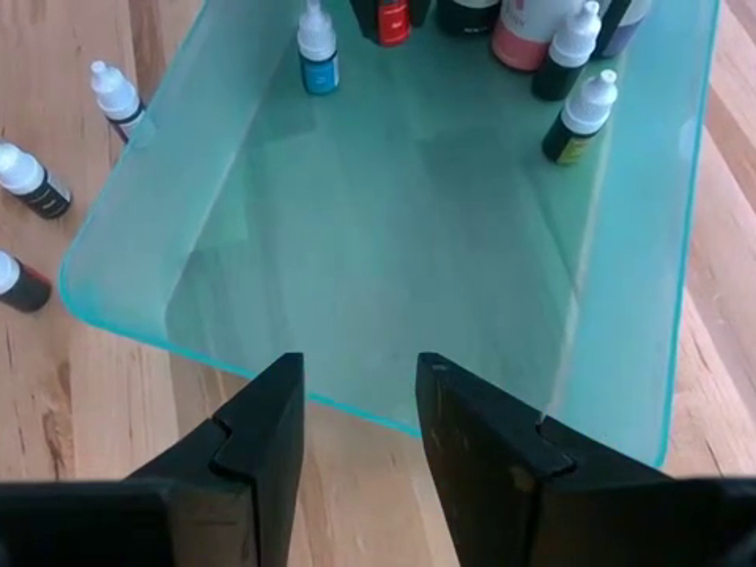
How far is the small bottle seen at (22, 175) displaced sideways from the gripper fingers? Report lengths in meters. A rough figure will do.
left by 0.14 meters
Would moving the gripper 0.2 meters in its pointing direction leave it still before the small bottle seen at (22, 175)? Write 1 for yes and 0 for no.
0
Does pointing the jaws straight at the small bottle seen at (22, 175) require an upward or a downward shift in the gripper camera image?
up
